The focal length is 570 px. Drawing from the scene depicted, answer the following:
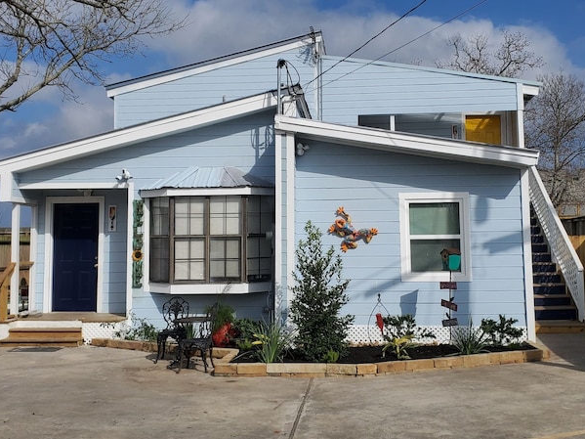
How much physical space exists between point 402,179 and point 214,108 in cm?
333

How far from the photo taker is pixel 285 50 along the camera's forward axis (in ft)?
44.2

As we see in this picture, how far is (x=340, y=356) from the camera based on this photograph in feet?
25.7

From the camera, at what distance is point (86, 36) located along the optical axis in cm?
1475

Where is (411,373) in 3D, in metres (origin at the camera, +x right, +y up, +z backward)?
(1.56, -2.01, -7.47)

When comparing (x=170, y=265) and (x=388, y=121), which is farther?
(x=388, y=121)

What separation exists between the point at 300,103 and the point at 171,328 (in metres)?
4.46

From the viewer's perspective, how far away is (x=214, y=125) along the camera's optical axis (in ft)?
32.4

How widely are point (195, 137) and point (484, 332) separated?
224 inches

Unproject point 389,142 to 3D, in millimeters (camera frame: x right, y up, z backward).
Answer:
(1486, 1186, -8749)

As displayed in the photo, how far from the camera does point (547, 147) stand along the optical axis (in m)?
24.2

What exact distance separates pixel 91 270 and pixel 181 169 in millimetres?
2813

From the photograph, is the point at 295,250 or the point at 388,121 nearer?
the point at 295,250

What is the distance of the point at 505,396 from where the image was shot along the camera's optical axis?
611 cm

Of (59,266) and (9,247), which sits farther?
(9,247)

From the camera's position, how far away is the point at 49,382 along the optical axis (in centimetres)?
708

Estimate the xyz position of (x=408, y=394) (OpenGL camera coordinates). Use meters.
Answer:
(1.29, -1.94, -6.31)

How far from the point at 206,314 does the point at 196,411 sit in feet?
11.1

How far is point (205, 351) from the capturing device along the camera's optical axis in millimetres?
7911

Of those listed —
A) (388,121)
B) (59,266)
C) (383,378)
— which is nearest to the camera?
(383,378)

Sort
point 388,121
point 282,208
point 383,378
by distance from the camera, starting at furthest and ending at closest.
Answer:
point 388,121
point 282,208
point 383,378

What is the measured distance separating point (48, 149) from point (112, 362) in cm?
394

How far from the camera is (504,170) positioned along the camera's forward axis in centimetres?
890
